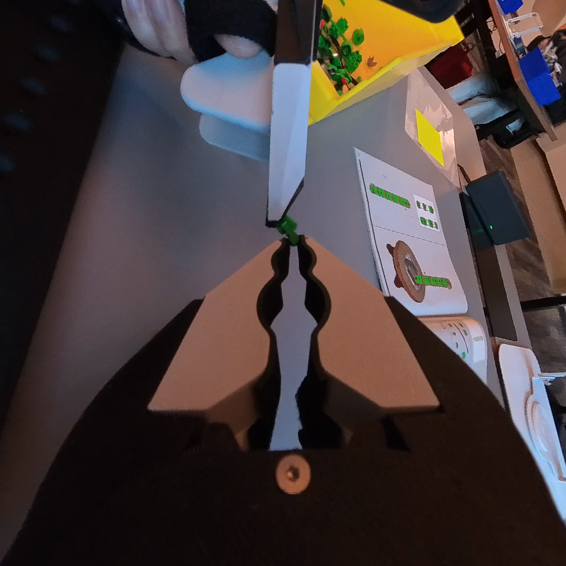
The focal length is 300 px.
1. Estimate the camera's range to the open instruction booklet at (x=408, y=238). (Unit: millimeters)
350 millimeters.
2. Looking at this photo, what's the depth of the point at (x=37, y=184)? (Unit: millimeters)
133 millimeters.
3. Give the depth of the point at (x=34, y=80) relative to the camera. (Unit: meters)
0.139 meters.
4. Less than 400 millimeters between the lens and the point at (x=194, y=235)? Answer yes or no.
Yes.
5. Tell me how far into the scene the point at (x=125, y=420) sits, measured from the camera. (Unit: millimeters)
66 millimeters.
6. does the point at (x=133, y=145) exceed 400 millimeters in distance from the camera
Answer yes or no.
No.
